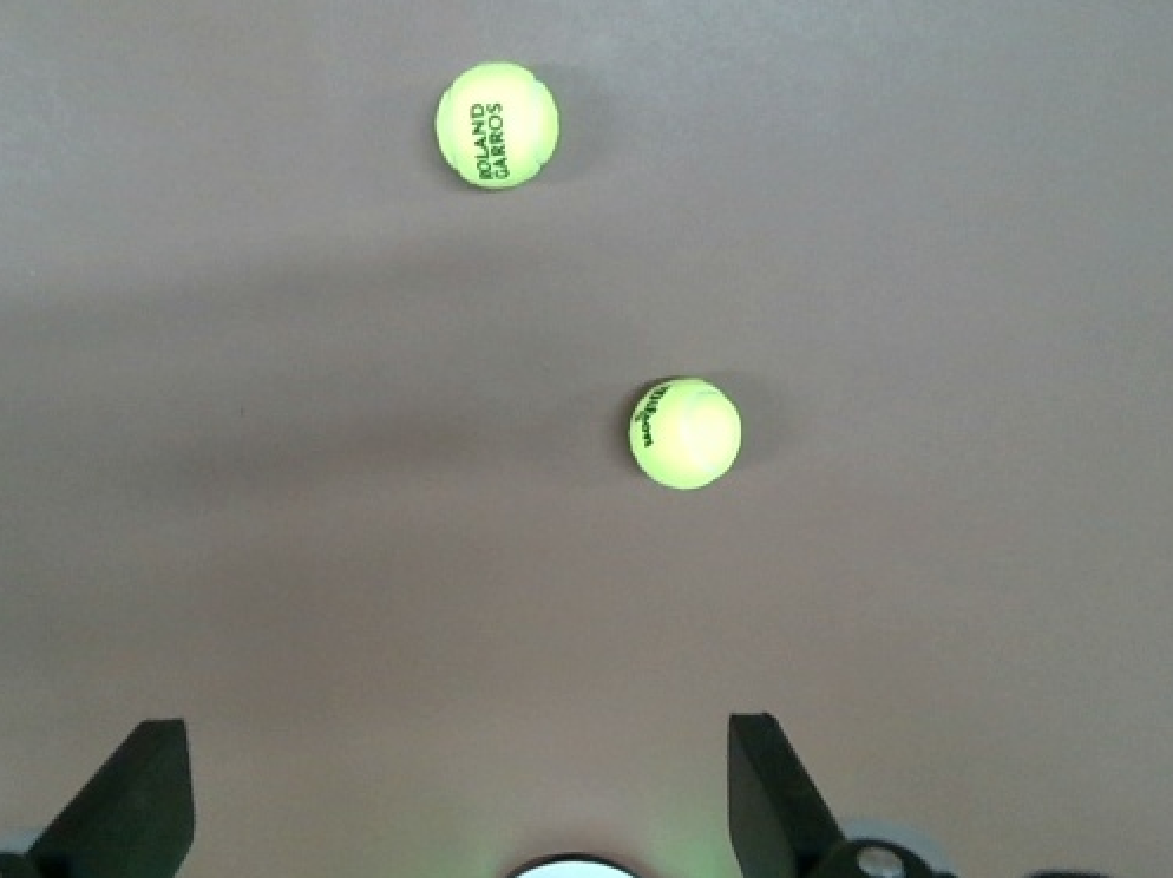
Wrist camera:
Question: Would the yellow-green tennis ball @ (496, 114) make it through a 4.7 inches-wide passage? Write 1 for yes and 0 for no.
Answer: 1

Question: How far away does the yellow-green tennis ball @ (496, 114) sit from the point where this was shot? Round it. Spell it out.
Answer: Nineteen inches

